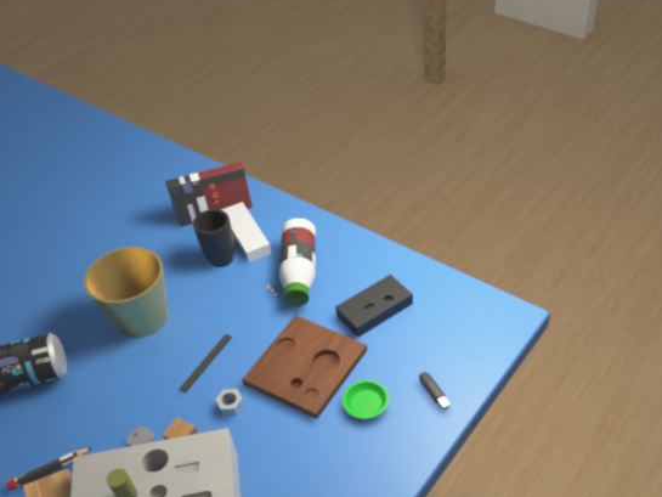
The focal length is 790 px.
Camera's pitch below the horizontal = 44°
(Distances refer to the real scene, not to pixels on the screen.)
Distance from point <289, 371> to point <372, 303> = 13.1 cm
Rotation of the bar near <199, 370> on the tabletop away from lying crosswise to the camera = 59°
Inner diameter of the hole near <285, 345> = 2.3 cm
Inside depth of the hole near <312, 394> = 0.4 cm
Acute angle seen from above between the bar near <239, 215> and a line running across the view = 65°
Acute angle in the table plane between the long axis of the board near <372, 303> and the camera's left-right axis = 35°
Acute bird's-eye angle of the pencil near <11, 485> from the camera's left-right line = 27°
